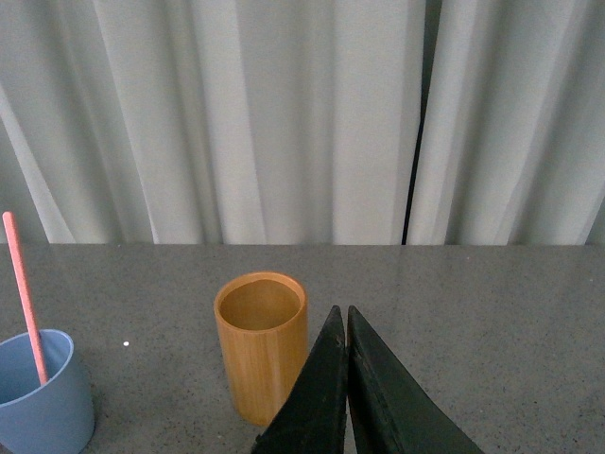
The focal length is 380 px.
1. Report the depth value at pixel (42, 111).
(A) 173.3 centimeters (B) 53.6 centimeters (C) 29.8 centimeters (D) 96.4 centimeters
(B)
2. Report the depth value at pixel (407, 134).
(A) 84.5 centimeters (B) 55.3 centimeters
(B)
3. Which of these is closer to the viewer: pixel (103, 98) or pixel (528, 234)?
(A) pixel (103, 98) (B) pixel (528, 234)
(A)
